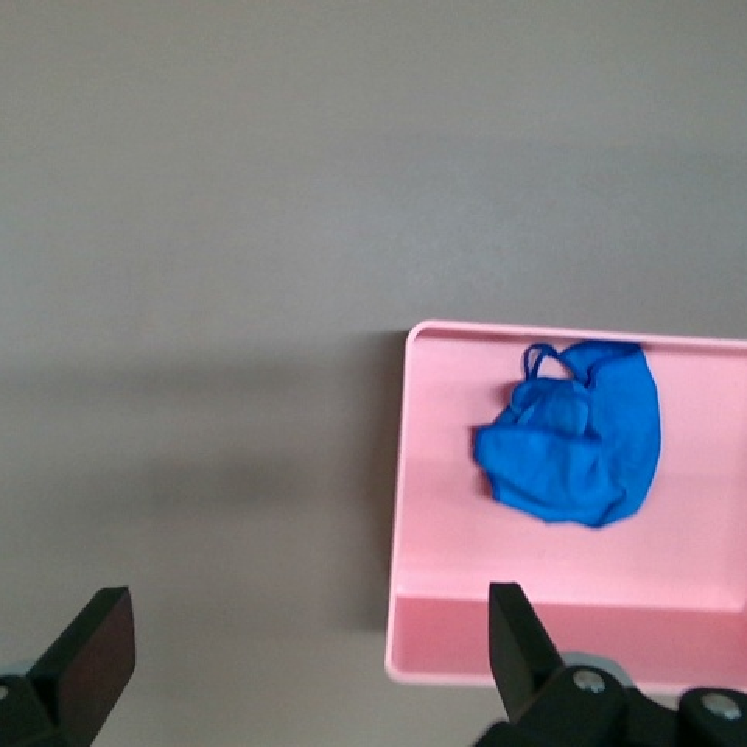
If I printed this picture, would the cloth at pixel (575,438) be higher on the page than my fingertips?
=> yes
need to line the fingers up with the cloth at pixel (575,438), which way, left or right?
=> right
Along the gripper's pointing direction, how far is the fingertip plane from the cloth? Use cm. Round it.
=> 27
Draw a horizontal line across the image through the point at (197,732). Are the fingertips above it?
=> yes
